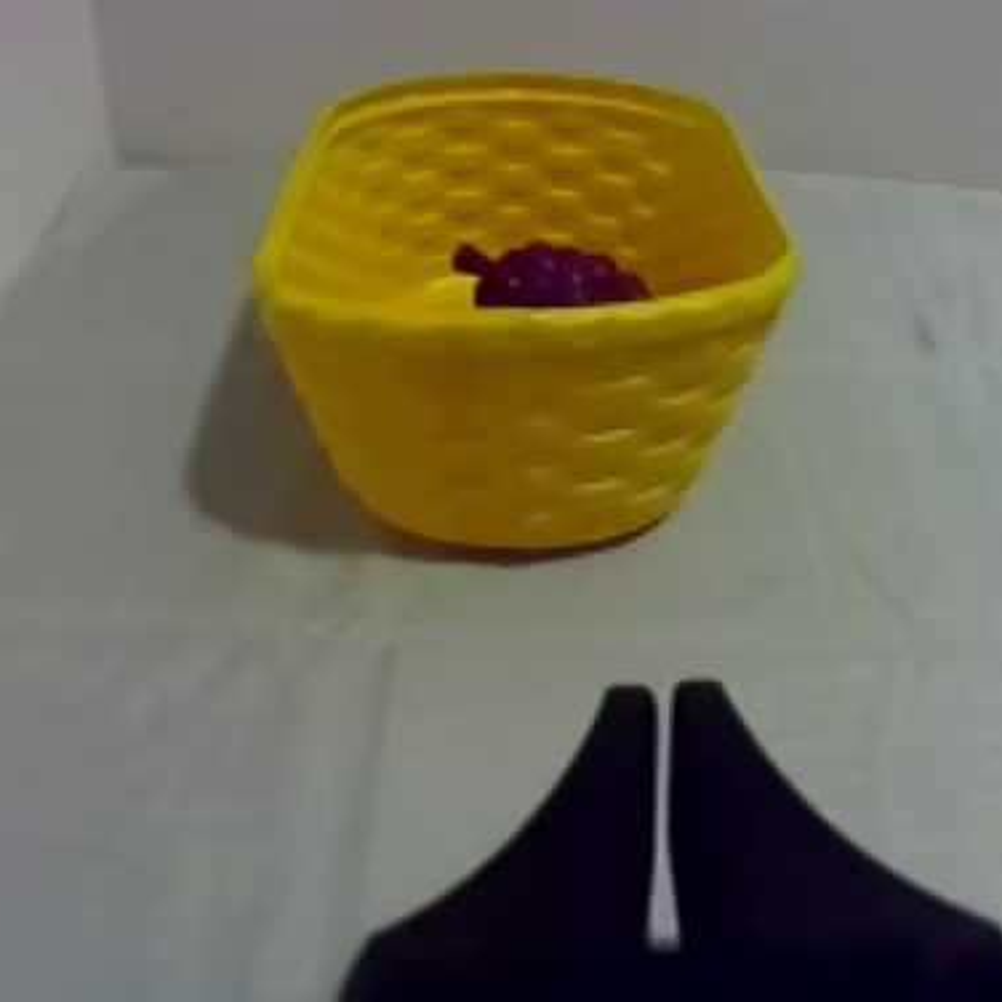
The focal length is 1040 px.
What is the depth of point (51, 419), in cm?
44.3
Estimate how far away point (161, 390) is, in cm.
46.2
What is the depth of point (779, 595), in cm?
38.9
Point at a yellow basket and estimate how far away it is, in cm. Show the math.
Position in the image: (515, 422)
Opposite edges: (262, 311), (776, 311)
Size in pixels = 776 − 262 = 514 px
Physical size ≈ 17.1 cm
Depth = focal length × physical size ÷ size in pixels = 1040 × 17.1 ÷ 514 = 34.6 cm
